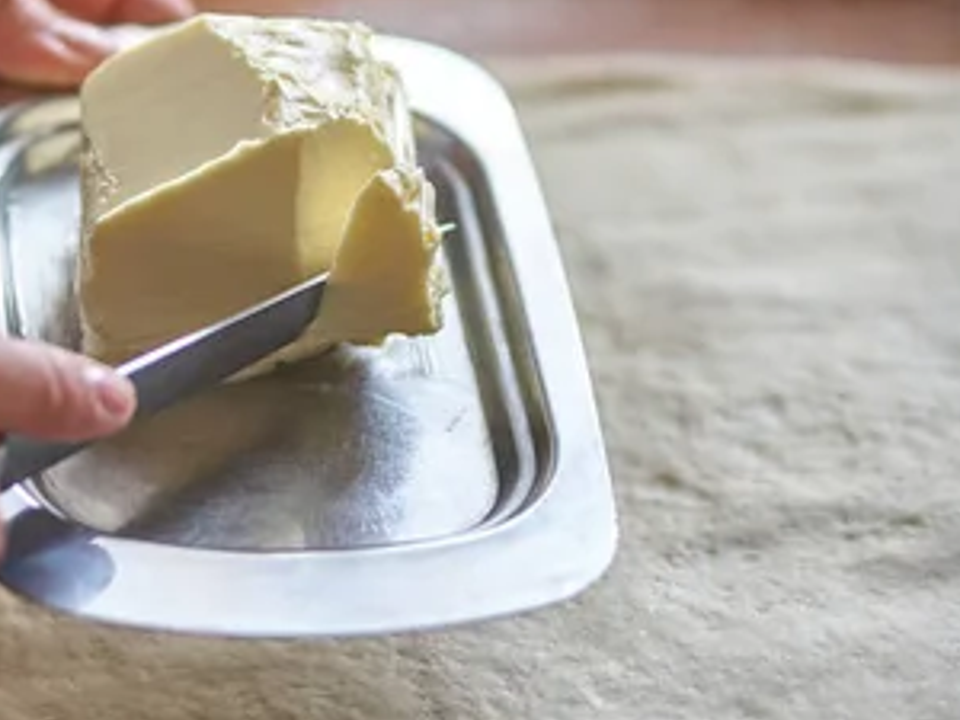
Question: In the actual world, the spot at x=257, y=296 is how far from the metal tray at x=302, y=440, in cm?
Answer: 3.1

Question: 30 centimeters — is the butter knife at x=158, y=379 closer than that to the camera?
Answer: No.

Question: camera to the metal tray at x=302, y=440 distance pls
Answer in cm.
Answer: 79.2

Question: How far from the camera would you say the spot at x=827, y=488 is, in cm?
Answer: 83.5

Question: Find the depth of the block of butter at x=251, y=187. Answer in cm.
Answer: 78.7

Question: Compute the depth of the spot at x=257, y=296 in camera coordinates. Answer in cm.
Answer: 80.0

Question: At what distance from the camera does the spot at x=868, y=296 appear, in cm?
Answer: 88.5

Question: The spot at x=43, y=568 is how far from the camera, in cm?
Answer: 74.1

